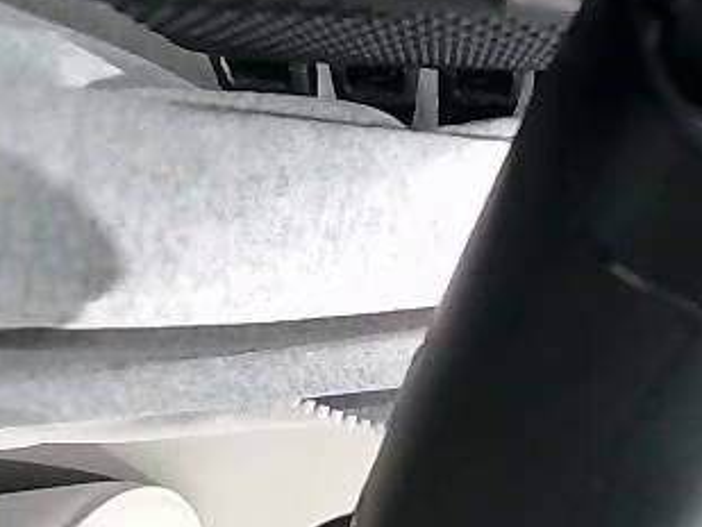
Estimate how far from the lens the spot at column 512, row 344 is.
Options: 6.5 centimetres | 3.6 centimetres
6.5 centimetres

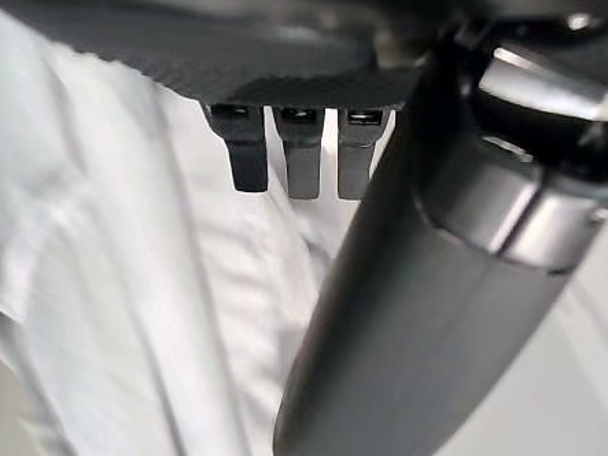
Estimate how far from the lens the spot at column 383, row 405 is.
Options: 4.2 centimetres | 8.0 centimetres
8.0 centimetres

